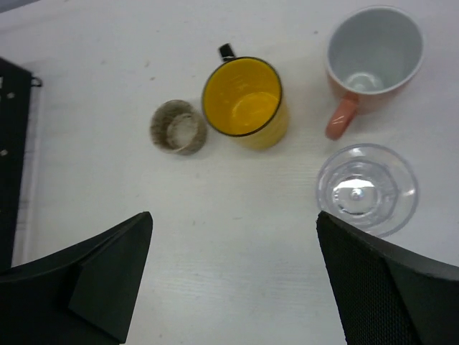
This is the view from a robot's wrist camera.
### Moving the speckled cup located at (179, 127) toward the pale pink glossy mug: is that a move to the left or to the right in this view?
Right.

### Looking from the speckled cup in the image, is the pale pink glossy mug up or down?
Up.

